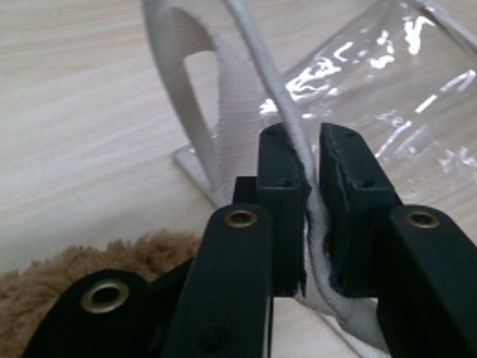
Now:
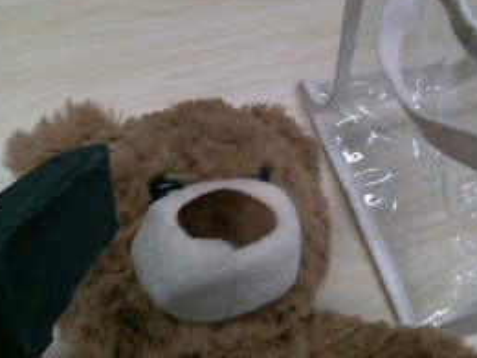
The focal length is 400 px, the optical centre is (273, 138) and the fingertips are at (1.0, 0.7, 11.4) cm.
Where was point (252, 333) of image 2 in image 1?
out of view
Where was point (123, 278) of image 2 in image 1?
out of view
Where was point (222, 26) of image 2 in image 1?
[146, 78]
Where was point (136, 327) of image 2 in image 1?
out of view
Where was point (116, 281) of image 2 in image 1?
out of view
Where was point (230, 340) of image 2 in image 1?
out of view
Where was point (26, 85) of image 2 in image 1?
out of view
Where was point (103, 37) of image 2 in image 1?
[1, 111]
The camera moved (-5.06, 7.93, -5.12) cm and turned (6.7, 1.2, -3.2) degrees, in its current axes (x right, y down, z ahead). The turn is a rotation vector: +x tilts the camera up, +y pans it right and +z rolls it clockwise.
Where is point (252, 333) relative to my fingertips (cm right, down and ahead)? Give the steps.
In image 1: out of view, so can't triangulate
Depth ≈ 16.0 cm
Right of the camera = (x - centre x) · depth / focal length = (252 - 273) · 16.0 / 400 = -0.8 cm
Down from the camera = (y - centre y) · depth / focal length = (333 - 138) · 16.0 / 400 = 7.8 cm
From the fingertips = (right, down, depth) - fingertips = (-0.8, 7.8, 16.0) - (1.0, 0.7, 11.4) = (-1.8, 7.1, 4.6) cm
Is that point where the fingertips would close? no
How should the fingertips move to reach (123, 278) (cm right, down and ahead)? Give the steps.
In image 1: out of view, so can't triangulate
Depth ≈ 15.4 cm
Right of the camera = (x - centre x) · depth / focal length = (123 - 273) · 15.4 / 400 = -5.8 cm
Down from the camera = (y - centre y) · depth / focal length = (278 - 138) · 15.4 / 400 = 5.4 cm
From the fingertips = (right, down, depth) - fingertips = (-5.8, 5.4, 15.4) - (1.0, 0.7, 11.4) = (-6.8, 4.7, 4.0) cm
Is that point where the fingertips would close? no
